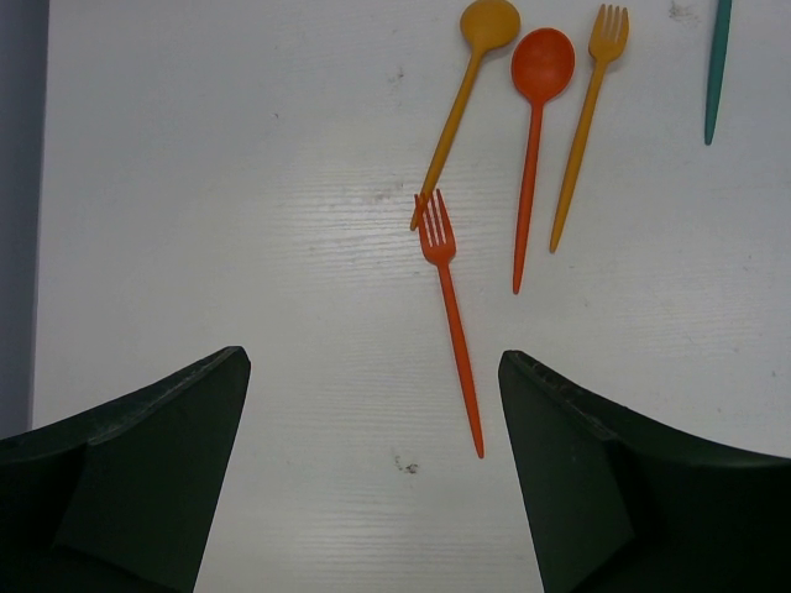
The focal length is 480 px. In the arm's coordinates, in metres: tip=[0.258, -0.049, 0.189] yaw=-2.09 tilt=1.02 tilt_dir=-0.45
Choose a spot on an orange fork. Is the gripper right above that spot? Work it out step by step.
Orange fork: at (438, 241)
Where the gripper would land: (411, 366)
Offset right in the picture ≈ 0.018 m
Offset up in the picture ≈ 0.083 m
Picture right, in the arm's axes = (cos(yaw), sin(yaw)) = (cos(-2.09), sin(-2.09)) = (-0.496, -0.868)
Picture up, in the arm's axes = (-sin(yaw), cos(yaw)) = (0.868, -0.496)
Move = offset right × picture right + offset up × picture up = 0.018 × (-0.496, -0.868) + 0.083 × (0.868, -0.496) = (0.063, -0.057) m
Target = tip + move = (0.258, -0.049) + (0.063, -0.057) = (0.321, -0.106) m
Distance to move = √(0.063² + (-0.057)²) = 0.085 m
Lined up (within 0.02 m)? 0.085 ≥ 0.02, so no
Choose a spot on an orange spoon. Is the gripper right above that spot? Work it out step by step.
Orange spoon: at (541, 67)
Where the gripper would land: (411, 366)
Offset right in the picture ≈ 0.089 m
Offset up in the picture ≈ 0.196 m
Picture right, in the arm's axes = (cos(yaw), sin(yaw)) = (cos(-2.09), sin(-2.09)) = (-0.496, -0.868)
Picture up, in the arm's axes = (-sin(yaw), cos(yaw)) = (0.868, -0.496)
Move = offset right × picture right + offset up × picture up = 0.089 × (-0.496, -0.868) + 0.196 × (0.868, -0.496) = (0.126, -0.174) m
Target = tip + move = (0.258, -0.049) + (0.126, -0.174) = (0.384, -0.223) m
Distance to move = √(0.126² + (-0.174)²) = 0.215 m
Lined up (within 0.02 m)? 0.215 ≥ 0.02, so no
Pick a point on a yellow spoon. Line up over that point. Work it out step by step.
Yellow spoon: at (490, 21)
Where the gripper would land: (411, 366)
Offset right in the picture ≈ 0.056 m
Offset up in the picture ≈ 0.235 m
Picture right, in the arm's axes = (cos(yaw), sin(yaw)) = (cos(-2.09), sin(-2.09)) = (-0.496, -0.868)
Picture up, in the arm's axes = (-sin(yaw), cos(yaw)) = (0.868, -0.496)
Move = offset right × picture right + offset up × picture up = 0.056 × (-0.496, -0.868) + 0.235 × (0.868, -0.496) = (0.176, -0.165) m
Target = tip + move = (0.258, -0.049) + (0.176, -0.165) = (0.434, -0.214) m
Distance to move = √(0.176² + (-0.165)²) = 0.241 m
Lined up already (within 0.02 m)? 0.241 ≥ 0.02, so no
